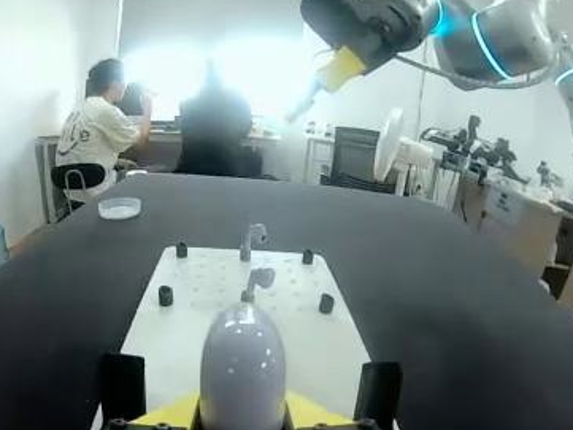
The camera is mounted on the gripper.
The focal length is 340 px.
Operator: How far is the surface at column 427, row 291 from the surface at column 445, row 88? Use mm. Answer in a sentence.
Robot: The distance from the surface at column 427, row 291 to the surface at column 445, row 88 is 2937 mm.
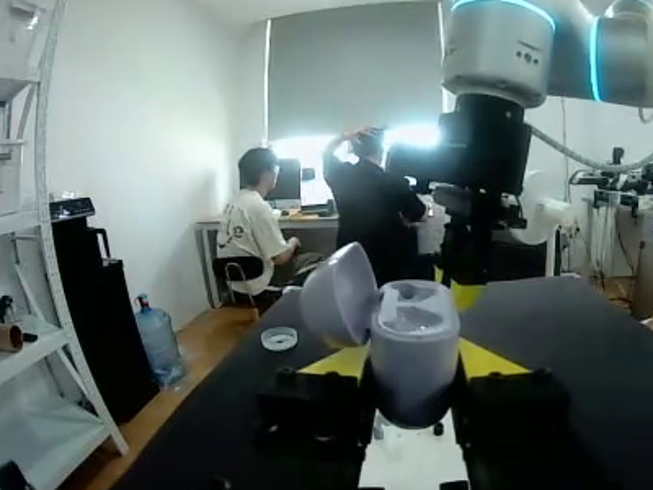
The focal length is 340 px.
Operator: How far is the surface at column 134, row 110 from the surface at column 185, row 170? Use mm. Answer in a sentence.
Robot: The distance from the surface at column 134, row 110 to the surface at column 185, row 170 is 638 mm.
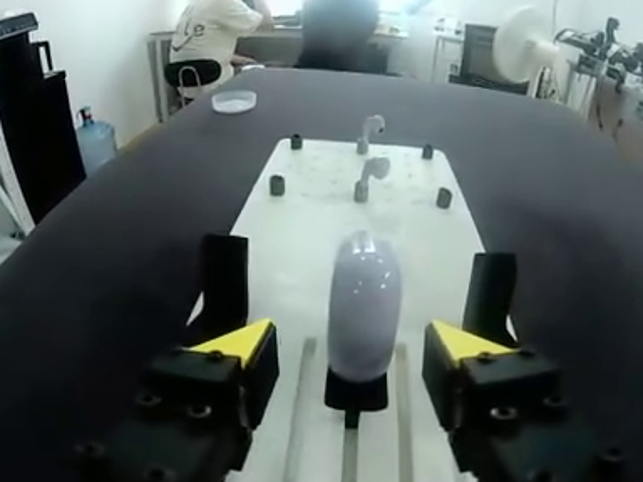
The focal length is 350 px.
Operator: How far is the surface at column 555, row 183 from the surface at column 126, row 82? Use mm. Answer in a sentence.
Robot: The distance from the surface at column 555, row 183 to the surface at column 126, row 82 is 2364 mm.
